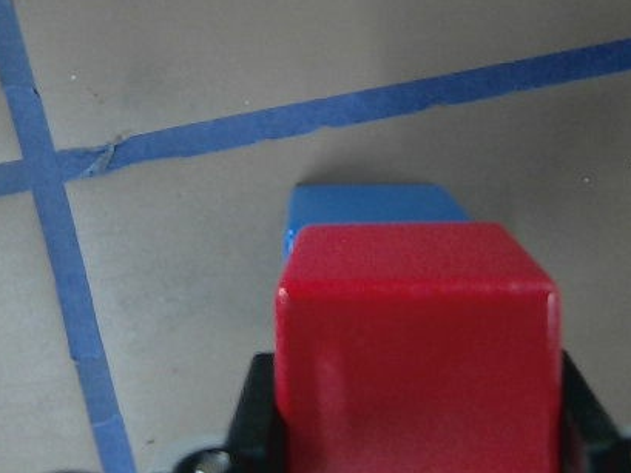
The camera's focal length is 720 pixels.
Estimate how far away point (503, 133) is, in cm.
22.4
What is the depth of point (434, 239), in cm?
15.1
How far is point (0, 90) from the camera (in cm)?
21.3
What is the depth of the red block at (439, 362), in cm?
12.4
